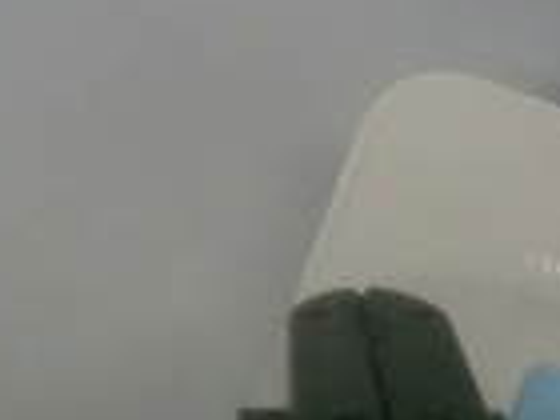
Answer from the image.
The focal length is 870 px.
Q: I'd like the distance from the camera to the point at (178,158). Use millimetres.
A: 150 mm or so.
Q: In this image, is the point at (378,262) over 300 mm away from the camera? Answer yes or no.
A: No
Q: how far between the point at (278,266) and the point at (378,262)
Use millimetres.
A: Estimated: 33 mm.
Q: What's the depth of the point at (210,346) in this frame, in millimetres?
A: It's 143 mm away.
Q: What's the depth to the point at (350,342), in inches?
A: 3.5 in, roughly.
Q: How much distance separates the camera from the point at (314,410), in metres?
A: I'd estimate 0.079 m.
